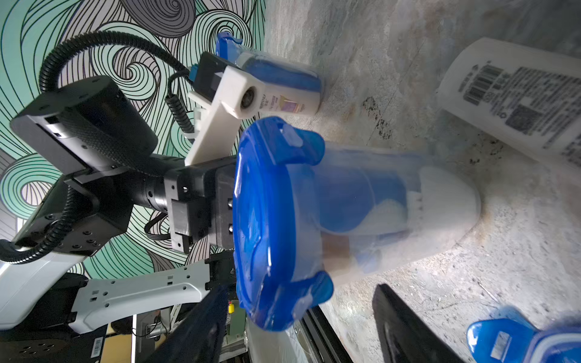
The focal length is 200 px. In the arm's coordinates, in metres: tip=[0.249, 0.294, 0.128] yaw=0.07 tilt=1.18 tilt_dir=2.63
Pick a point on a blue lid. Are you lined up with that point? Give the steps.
Blue lid: at (267, 220)
Where the gripper would land if it went straight down: (452, 260)
Offset right in the picture ≈ 0.019 m, after correcting for the viewing angle (in raw pixels, the point is left of the landing spot)
Offset up in the picture ≈ 0.035 m
Picture right, in the arm's axes = (cos(yaw), sin(yaw)) = (cos(0.07), sin(0.07)) = (0.998, 0.070)
Picture up, in the arm's axes = (-sin(yaw), cos(yaw)) = (-0.070, 0.998)
Move = offset right × picture right + offset up × picture up = 0.019 × (0.998, 0.070) + 0.035 × (-0.070, 0.998) = (0.017, 0.036) m
Goal = tip + move = (0.249, 0.294) + (0.017, 0.036) = (0.266, 0.330) m
Distance to move = √(0.017² + 0.036²) = 0.040 m
Lined up (within 0.02 m)? 0.040 ≥ 0.02, so no
